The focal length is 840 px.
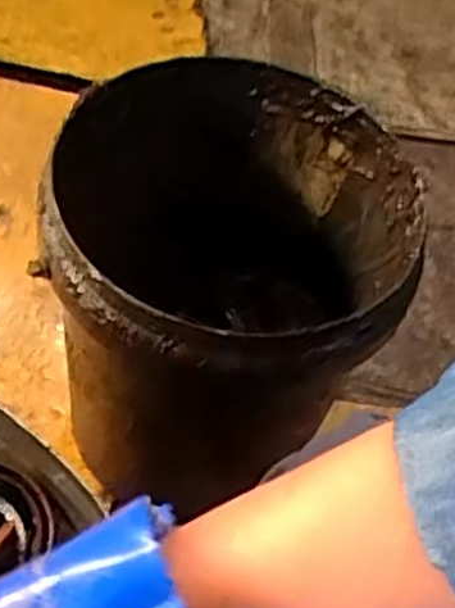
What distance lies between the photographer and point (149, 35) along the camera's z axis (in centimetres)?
114.1

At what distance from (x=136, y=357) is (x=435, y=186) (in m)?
0.54

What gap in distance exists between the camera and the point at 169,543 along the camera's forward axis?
0.31 m

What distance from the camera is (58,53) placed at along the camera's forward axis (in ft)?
3.70

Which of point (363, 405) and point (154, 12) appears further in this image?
point (154, 12)

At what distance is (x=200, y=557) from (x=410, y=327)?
0.65 meters

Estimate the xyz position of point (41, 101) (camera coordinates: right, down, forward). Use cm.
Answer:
(-22.7, -24.4, 105.3)

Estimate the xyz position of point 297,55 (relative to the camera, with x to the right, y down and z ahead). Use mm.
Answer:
(88, -309, 1095)

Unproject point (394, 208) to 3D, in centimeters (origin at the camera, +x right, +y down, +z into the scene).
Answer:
(12.9, -7.3, 66.2)

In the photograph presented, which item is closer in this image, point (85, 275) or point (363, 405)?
point (85, 275)

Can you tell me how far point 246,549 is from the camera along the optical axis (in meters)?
0.30

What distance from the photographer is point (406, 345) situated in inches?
35.55

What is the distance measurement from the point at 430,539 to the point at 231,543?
70 mm

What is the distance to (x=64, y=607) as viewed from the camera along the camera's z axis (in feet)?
0.86

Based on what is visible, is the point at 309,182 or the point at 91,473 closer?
the point at 309,182

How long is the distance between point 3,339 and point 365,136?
440mm

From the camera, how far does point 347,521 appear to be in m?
0.29

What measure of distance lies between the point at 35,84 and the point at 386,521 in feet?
2.92

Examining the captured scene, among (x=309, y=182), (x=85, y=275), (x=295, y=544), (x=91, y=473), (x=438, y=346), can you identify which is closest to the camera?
(x=295, y=544)

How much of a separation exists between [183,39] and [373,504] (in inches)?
37.12

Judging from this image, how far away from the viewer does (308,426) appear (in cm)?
69.1

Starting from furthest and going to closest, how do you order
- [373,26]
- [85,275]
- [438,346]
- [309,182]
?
1. [373,26]
2. [438,346]
3. [309,182]
4. [85,275]

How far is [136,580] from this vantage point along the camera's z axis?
0.870 ft
